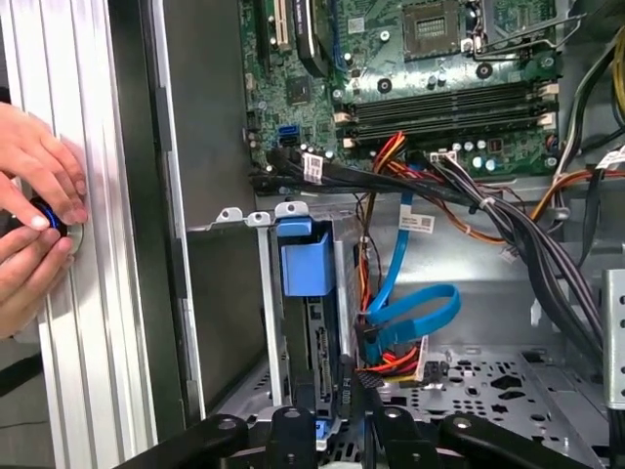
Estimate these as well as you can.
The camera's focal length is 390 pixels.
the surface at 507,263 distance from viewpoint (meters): 0.316
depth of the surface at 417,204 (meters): 0.280
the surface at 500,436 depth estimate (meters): 0.103
